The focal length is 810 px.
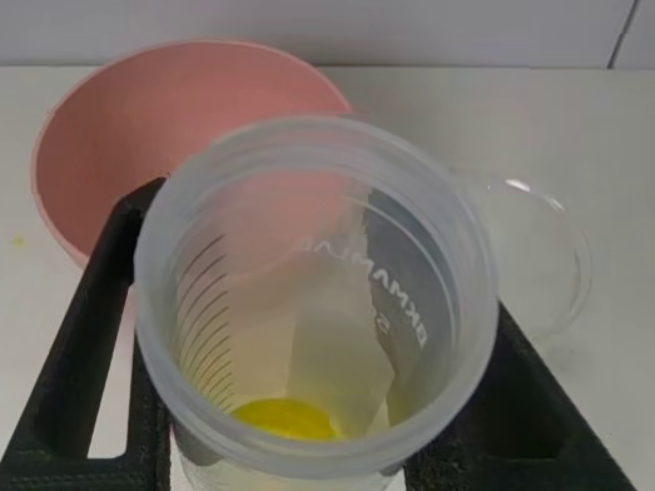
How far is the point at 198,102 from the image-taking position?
1.386 ft

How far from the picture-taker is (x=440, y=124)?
1.597 feet

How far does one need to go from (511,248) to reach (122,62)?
22.2 centimetres

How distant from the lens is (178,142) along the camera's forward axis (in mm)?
431

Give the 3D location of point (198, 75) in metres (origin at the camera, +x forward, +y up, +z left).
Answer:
(0.414, 0.088, 0.068)

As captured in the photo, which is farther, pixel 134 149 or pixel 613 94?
pixel 613 94

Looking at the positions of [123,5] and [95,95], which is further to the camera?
[123,5]

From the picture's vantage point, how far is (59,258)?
42.5 cm

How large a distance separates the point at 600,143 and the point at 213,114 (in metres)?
0.220

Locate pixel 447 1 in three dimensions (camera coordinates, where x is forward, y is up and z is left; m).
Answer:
(0.469, 0.137, -0.065)

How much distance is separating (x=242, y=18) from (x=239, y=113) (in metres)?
0.079

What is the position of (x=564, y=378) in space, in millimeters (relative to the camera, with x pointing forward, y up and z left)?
(395, -62, -107)

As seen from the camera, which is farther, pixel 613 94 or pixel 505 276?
pixel 613 94

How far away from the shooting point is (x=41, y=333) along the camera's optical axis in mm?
397

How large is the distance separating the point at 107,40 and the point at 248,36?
3.44 inches

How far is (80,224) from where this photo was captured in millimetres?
376

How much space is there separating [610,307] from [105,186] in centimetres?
25.8

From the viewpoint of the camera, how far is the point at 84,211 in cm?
38.8

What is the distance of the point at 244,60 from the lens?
1.333 ft

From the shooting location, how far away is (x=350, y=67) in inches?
19.98

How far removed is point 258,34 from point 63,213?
7.25 inches
